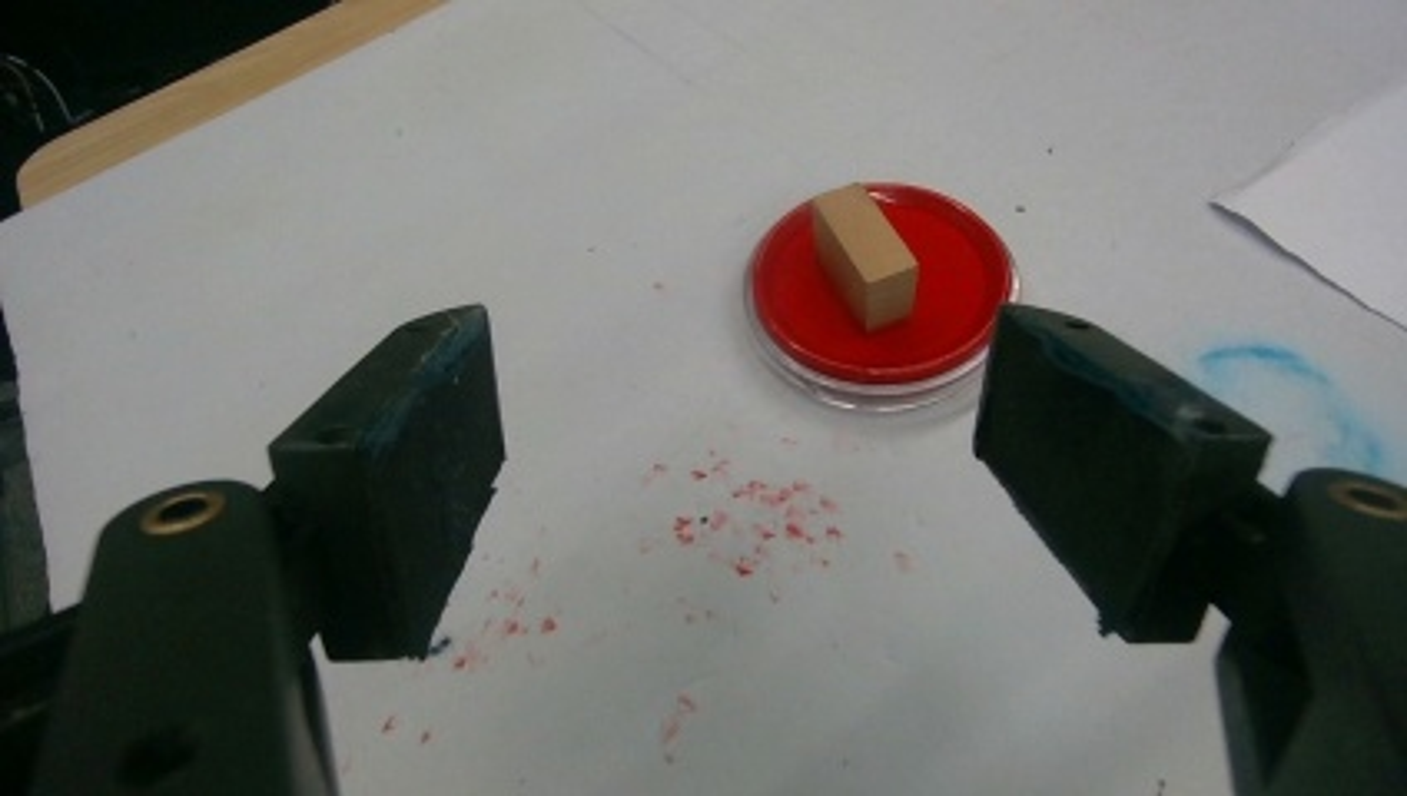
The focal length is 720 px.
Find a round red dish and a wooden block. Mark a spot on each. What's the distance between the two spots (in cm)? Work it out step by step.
Round red dish: pixel (924, 349), depth ≈ 19.9 cm
Wooden block: pixel (867, 257), depth ≈ 18.9 cm
Offset in the image plane ≈ 3.0 cm
Depth offset = 19.9 − 18.9 = 1.0 cm
Distance = √(offset in the image plane² + depth offset²) = √(3.0² + 1.0²) = 3.2 cm
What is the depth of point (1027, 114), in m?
0.262
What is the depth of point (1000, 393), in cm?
10.6
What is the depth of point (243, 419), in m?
0.241
